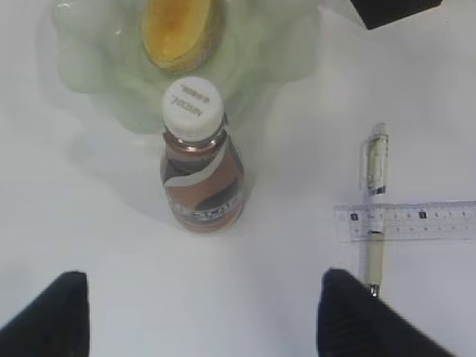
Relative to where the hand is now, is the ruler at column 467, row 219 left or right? right
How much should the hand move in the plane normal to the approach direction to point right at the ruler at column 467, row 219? right by 0.203 meters, then down by 0.108 meters
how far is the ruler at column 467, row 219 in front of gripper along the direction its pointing ~0.265 meters
